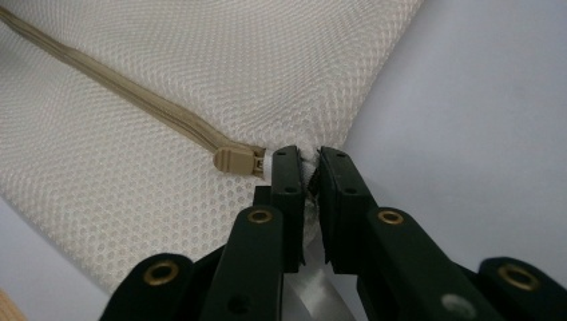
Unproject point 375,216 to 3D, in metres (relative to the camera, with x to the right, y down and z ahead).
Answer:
(0.022, 0.013, 0.069)

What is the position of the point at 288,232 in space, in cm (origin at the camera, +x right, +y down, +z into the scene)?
(0.1, 1.9, 7.6)

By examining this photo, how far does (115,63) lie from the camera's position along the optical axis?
157 mm

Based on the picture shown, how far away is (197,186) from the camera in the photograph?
11.1 centimetres

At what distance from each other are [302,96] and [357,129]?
3.1 cm

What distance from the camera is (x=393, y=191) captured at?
11.8 centimetres

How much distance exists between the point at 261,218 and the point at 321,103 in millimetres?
58

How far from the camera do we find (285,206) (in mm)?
75

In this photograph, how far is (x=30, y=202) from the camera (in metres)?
0.116

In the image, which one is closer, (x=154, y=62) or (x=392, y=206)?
(x=392, y=206)

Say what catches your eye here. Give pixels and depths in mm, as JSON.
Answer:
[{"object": "zipper slider", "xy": [234, 161], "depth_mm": 103}]

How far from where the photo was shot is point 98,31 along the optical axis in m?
0.173

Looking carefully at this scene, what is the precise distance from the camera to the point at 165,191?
112 millimetres

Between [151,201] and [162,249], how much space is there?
0.068 ft

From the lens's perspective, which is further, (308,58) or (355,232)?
(308,58)

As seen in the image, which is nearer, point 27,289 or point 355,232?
point 355,232

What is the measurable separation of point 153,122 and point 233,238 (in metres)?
0.098

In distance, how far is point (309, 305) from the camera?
0.339 feet
